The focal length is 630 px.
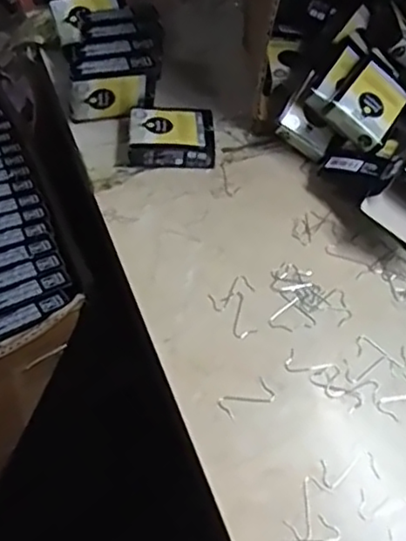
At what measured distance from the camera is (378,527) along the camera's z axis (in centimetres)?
37.8

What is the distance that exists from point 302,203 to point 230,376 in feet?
0.554

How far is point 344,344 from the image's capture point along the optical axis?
44.6cm

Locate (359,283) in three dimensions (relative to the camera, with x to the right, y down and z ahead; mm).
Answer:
(117, 9, 478)

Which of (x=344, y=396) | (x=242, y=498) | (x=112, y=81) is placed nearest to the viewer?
(x=242, y=498)

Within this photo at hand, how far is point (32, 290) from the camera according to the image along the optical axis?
0.515 m

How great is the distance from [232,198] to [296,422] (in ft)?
0.627

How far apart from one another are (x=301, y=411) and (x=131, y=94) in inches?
11.65

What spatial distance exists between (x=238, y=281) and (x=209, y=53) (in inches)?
10.49

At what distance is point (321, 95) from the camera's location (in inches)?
20.39

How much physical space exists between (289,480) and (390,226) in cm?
19.8

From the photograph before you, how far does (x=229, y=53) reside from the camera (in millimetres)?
618

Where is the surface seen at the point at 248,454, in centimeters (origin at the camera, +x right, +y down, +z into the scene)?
(2.8, 11.0, 39.5)

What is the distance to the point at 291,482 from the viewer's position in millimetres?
389

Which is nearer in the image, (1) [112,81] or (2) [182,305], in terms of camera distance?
(2) [182,305]

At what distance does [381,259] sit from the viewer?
0.492 metres

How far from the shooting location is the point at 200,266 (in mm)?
474

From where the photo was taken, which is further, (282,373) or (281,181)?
(281,181)

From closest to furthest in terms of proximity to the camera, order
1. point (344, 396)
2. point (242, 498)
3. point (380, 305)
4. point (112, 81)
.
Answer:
point (242, 498) < point (344, 396) < point (380, 305) < point (112, 81)

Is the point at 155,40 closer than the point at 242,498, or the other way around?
the point at 242,498

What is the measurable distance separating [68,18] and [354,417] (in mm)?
431

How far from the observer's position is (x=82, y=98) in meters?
0.525

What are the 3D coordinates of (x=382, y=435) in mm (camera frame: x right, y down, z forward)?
(112, 102, 410)
